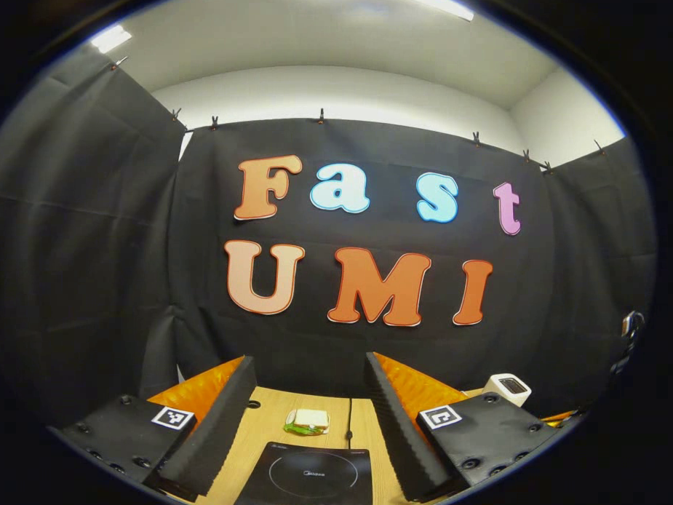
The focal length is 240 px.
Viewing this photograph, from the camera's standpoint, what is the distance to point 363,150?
0.938 m

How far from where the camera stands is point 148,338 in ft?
2.242

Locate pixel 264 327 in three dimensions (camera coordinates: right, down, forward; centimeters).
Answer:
(-28.9, 35.2, 87.3)

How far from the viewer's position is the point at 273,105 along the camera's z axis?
1090 mm

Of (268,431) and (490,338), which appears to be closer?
(268,431)

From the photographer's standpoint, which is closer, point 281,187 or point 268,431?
point 268,431

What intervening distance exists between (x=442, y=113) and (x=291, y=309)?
1.592 metres

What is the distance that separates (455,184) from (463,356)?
2.773 ft

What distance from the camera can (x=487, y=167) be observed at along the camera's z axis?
901 millimetres

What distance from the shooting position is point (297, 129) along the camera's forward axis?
974mm

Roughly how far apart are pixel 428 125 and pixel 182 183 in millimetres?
1427

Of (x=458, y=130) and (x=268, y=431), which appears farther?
(x=458, y=130)

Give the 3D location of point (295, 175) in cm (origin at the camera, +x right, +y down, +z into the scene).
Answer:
(-17.1, -37.5, 93.8)

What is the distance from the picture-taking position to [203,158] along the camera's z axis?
0.968 meters

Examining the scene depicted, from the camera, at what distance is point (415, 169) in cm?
91.1

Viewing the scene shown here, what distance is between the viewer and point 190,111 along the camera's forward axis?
3.376 feet

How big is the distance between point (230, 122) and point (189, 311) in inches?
46.11

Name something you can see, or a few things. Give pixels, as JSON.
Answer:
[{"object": "induction cooktop", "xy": [307, 479]}]
